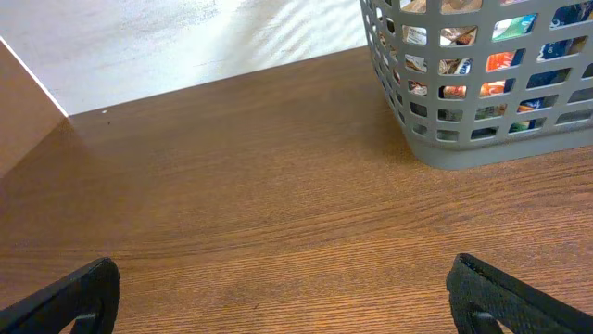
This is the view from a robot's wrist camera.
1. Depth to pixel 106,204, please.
Roughly 39.2 cm
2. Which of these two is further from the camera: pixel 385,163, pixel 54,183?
Pixel 54,183
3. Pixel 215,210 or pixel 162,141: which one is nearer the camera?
Pixel 215,210
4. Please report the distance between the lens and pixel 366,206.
Roughly 29.2 cm
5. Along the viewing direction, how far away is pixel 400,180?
Roughly 30.7 cm
